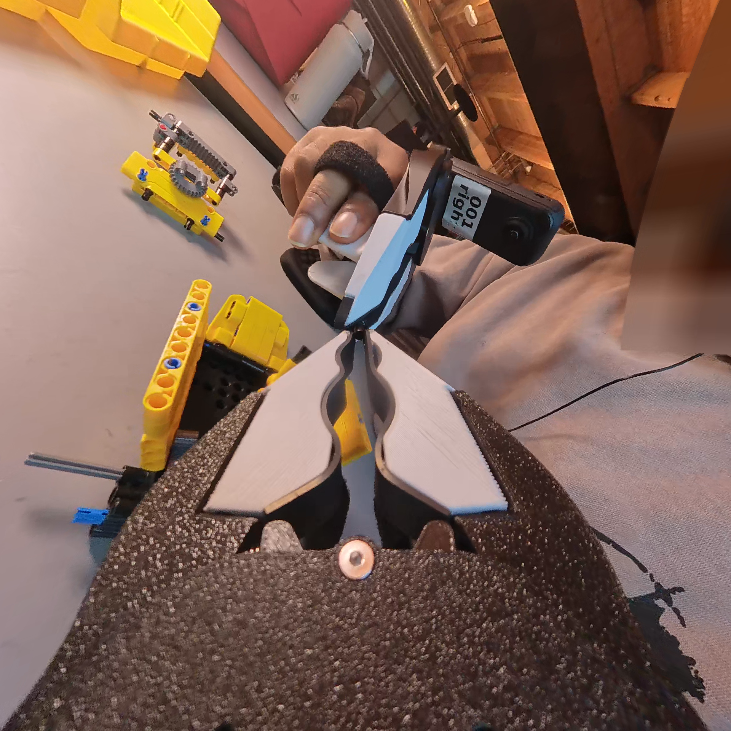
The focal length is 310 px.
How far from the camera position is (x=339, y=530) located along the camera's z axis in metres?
0.202

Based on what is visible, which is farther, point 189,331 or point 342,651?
point 189,331

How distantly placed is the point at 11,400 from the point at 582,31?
15.856 ft

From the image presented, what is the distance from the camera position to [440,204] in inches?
8.68

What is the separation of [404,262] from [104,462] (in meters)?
0.185

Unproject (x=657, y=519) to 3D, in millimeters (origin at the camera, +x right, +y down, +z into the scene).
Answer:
(180, 95, 189)

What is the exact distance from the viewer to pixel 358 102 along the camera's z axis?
133.30 inches

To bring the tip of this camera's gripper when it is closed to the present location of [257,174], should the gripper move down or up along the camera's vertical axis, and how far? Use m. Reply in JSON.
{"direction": "up", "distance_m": 0.291}

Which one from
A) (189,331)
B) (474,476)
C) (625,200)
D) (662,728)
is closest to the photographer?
(662,728)

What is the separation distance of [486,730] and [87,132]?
0.384m

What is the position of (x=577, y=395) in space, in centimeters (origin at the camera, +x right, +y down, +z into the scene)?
(16.9, 2.4, 24.5)

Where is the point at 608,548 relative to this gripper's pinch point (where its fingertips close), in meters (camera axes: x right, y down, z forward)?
(0.151, 0.128, 0.038)

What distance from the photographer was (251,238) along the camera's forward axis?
352 millimetres

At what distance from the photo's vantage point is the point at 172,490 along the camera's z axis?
2.65 inches

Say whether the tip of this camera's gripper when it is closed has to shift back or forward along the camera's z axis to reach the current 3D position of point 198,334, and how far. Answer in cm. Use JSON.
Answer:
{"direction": "back", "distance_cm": 2.6}

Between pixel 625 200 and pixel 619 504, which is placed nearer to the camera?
pixel 619 504

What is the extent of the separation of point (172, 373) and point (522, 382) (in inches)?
10.50

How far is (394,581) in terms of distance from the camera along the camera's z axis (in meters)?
0.050

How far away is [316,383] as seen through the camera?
10.0 centimetres

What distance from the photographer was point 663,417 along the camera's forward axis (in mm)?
215

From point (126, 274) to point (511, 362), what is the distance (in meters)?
0.307

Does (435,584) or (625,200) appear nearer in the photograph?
(435,584)

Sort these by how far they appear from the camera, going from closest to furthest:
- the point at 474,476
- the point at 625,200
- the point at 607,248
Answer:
the point at 474,476
the point at 607,248
the point at 625,200

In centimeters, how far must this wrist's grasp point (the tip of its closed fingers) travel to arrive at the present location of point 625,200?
552.3

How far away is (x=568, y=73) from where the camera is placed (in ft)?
10.578

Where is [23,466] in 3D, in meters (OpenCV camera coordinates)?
(-0.125, 0.037, 0.112)
